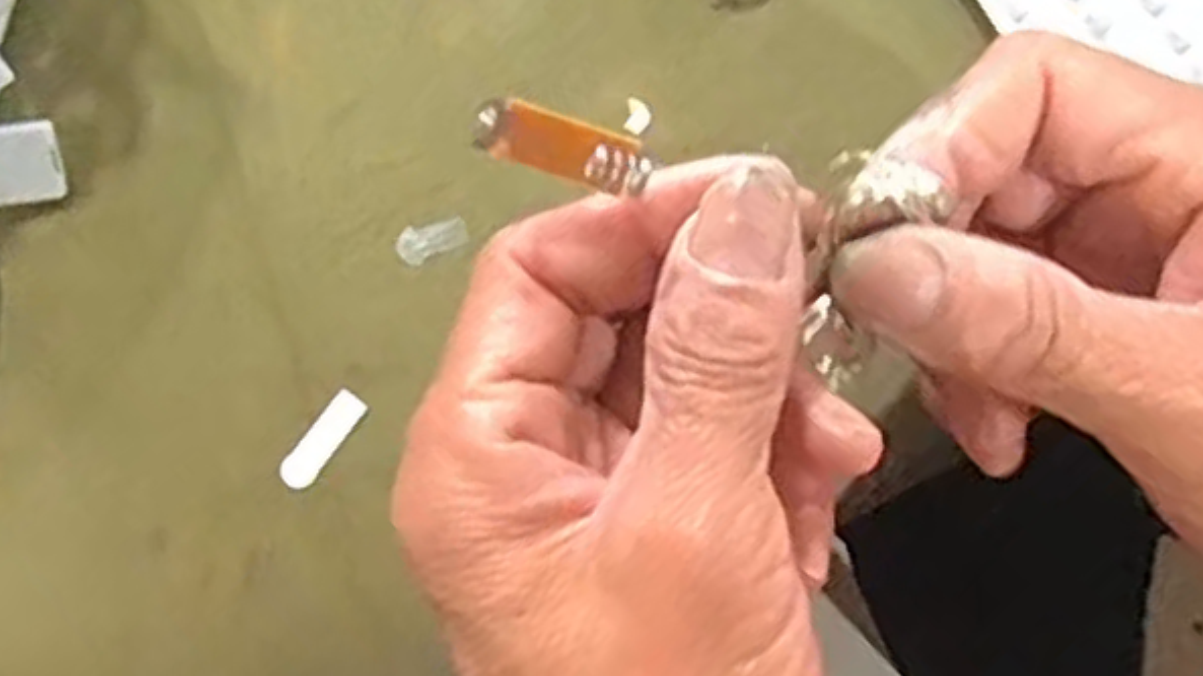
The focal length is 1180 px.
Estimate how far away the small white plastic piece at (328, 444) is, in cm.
26.3
